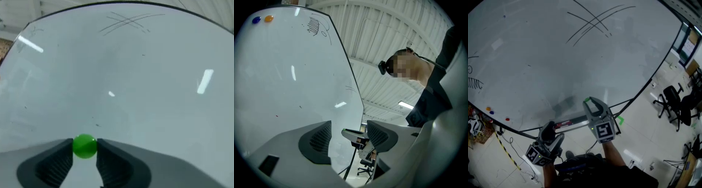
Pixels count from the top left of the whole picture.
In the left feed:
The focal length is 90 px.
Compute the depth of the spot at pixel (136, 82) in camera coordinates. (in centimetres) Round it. 18 cm
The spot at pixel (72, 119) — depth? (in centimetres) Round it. 16 cm
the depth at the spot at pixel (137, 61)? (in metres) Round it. 0.19 m
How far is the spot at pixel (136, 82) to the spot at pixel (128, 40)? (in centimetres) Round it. 11 cm
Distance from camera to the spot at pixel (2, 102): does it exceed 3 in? yes
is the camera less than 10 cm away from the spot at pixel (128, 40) no
